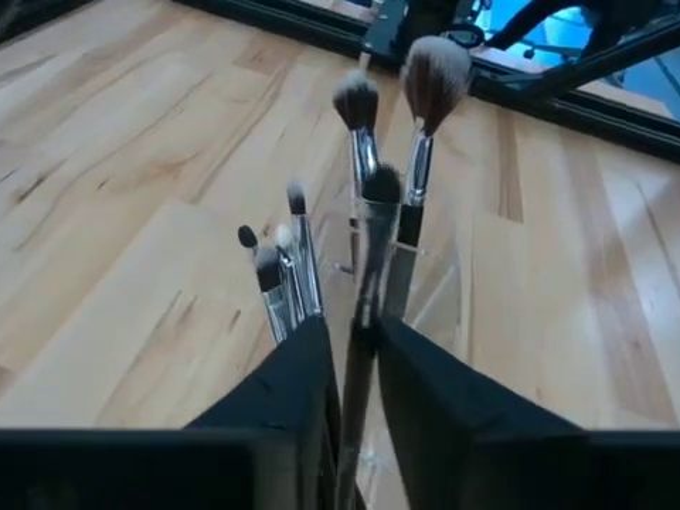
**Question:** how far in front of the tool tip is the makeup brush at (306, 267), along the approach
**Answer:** 40 millimetres

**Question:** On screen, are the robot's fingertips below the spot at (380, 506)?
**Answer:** No

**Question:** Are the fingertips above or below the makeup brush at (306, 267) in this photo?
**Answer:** Below

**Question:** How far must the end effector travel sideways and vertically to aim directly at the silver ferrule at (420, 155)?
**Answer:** Right 46 millimetres / up 24 millimetres

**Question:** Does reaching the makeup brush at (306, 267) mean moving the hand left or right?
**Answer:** Left

